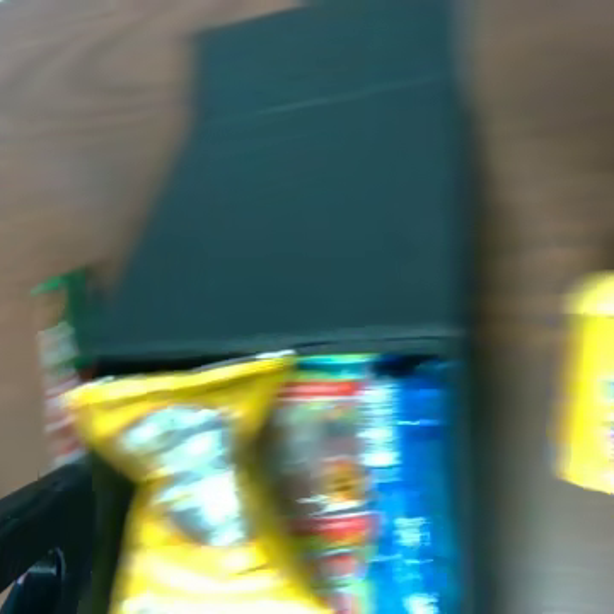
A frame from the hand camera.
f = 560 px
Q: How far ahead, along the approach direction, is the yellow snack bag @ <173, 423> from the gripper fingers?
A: Roughly 148 mm ahead of the tips.
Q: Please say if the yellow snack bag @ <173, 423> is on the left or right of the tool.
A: Pretty sure it's left.
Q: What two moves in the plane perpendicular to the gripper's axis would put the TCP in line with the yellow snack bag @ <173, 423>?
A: Shift 92 mm left and 94 mm down.
